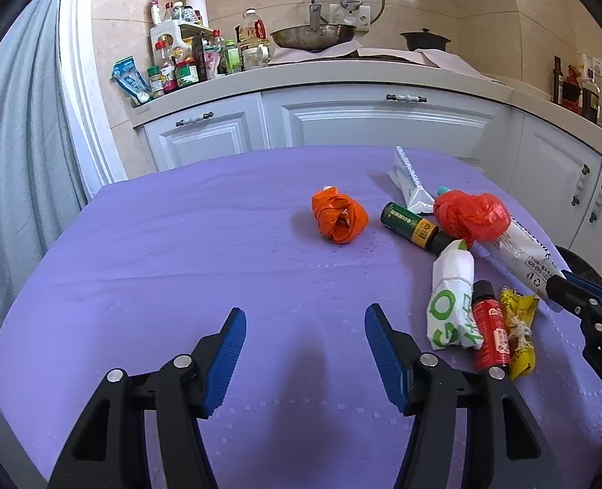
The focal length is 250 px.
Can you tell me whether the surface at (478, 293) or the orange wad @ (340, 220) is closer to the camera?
the surface at (478, 293)
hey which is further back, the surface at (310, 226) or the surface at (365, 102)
the surface at (365, 102)
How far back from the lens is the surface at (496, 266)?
about 166 mm
